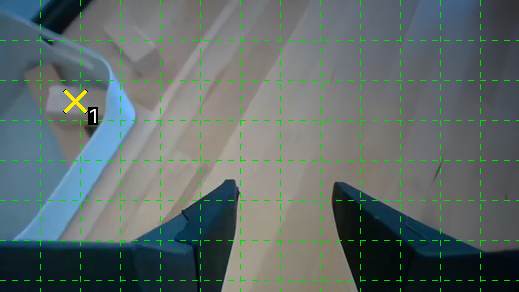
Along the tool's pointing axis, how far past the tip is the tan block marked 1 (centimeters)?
15.4 cm
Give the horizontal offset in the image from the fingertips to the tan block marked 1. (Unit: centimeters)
19.0 cm to the left
